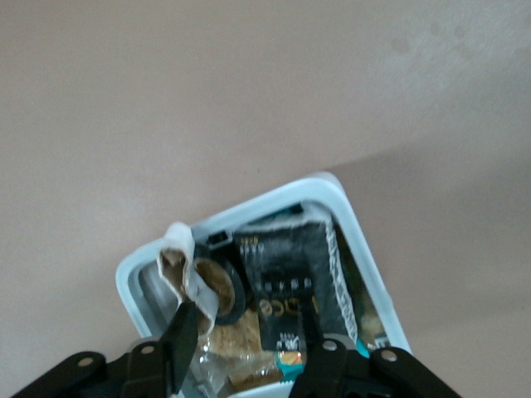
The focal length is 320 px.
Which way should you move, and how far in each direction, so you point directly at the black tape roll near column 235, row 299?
left 0.007 metres and up 0.003 metres
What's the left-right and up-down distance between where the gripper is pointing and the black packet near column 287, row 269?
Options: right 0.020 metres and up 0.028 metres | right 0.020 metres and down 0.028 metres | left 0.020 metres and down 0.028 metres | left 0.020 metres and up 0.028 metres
right 0.020 metres and up 0.028 metres
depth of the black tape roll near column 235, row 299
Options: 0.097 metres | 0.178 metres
0.178 metres
